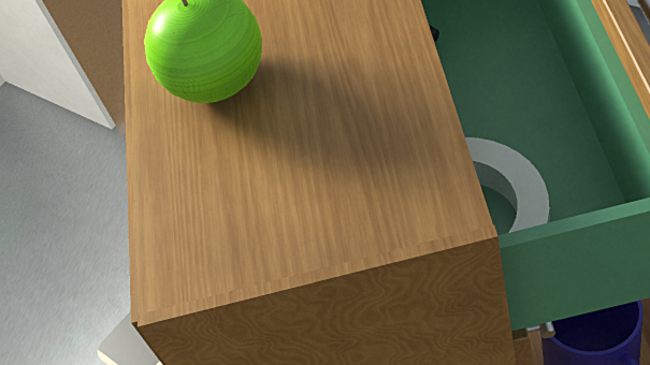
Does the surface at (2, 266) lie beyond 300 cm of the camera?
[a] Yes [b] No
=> [b] No
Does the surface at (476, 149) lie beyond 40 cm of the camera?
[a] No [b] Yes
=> [b] Yes
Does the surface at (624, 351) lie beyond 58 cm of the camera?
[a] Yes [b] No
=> [a] Yes
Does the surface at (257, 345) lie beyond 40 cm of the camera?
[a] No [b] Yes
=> [b] Yes
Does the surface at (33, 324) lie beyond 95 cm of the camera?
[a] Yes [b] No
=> [a] Yes
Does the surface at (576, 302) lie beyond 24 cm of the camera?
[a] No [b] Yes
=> [b] Yes
